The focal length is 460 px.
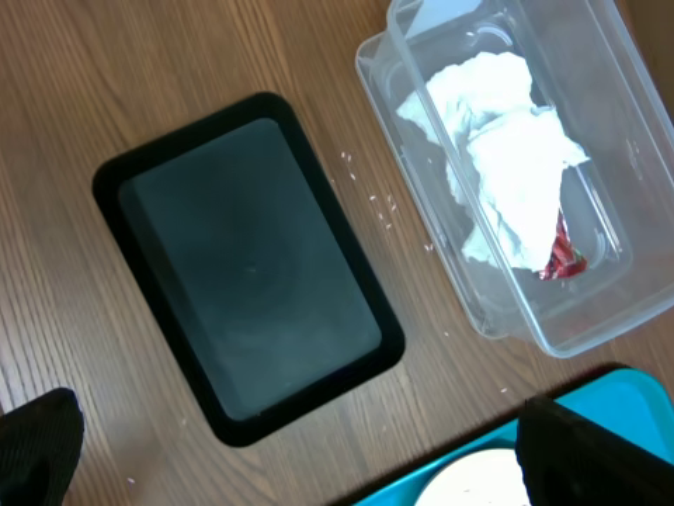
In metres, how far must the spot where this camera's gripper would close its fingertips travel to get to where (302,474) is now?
0.38

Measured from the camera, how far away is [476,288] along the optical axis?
0.47 metres

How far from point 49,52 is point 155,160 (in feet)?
0.47

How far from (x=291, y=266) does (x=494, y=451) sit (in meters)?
0.26

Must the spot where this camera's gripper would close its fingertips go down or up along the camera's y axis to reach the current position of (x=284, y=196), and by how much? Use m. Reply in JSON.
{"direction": "up", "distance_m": 0.089}

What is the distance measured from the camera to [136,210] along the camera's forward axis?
1.344 feet

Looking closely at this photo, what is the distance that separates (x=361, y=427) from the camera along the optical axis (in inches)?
17.43

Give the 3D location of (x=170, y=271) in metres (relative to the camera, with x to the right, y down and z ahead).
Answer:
(-0.156, 0.018, 0.414)

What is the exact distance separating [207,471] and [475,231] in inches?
13.17

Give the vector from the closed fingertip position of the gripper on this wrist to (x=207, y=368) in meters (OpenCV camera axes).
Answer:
(-0.113, 0.074, 0.322)

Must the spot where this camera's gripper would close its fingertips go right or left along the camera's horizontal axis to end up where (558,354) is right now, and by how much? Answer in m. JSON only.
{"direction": "right", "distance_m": 0.180}

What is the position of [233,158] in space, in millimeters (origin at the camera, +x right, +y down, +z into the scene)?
(-99, -91, 430)

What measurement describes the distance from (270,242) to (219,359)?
119 millimetres

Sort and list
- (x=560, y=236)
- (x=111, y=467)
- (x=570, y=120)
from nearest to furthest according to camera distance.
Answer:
(x=111, y=467) → (x=560, y=236) → (x=570, y=120)

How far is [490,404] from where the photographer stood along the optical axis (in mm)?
470

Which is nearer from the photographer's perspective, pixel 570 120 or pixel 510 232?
pixel 510 232

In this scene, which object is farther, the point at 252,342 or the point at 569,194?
the point at 569,194

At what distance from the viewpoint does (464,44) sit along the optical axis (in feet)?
1.57

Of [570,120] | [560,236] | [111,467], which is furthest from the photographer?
[570,120]

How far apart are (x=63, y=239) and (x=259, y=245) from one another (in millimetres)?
179

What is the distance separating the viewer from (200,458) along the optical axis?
41.2 cm

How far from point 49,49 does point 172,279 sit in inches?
9.57

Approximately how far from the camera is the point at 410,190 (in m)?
0.46

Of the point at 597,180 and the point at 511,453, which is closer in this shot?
the point at 511,453

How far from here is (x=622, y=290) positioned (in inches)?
19.31

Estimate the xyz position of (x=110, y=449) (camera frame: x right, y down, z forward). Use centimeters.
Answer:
(-20.7, 17.8, 39.7)

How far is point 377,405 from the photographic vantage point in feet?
1.47
